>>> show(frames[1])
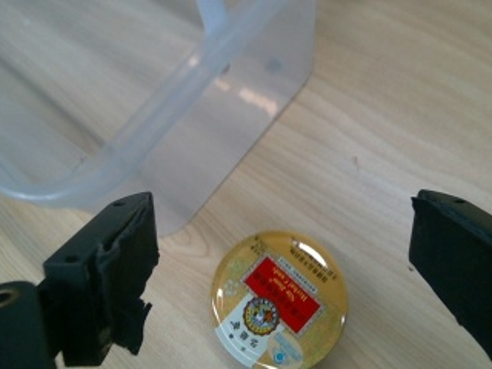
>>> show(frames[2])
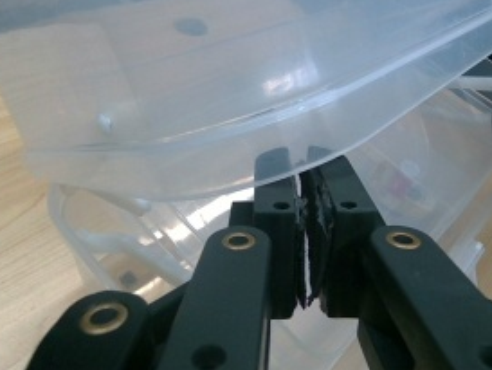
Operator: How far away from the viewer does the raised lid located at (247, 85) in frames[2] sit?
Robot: 8.9 cm
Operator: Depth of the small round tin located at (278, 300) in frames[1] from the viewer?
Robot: 16.5 cm
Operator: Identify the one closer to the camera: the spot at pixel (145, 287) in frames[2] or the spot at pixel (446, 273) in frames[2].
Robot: the spot at pixel (446, 273) in frames[2]
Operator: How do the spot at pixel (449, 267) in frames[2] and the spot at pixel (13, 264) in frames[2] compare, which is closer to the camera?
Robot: the spot at pixel (449, 267) in frames[2]
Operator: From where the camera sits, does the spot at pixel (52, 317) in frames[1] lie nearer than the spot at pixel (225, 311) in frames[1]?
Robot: yes
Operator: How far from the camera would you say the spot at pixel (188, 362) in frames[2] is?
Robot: 5.0 cm
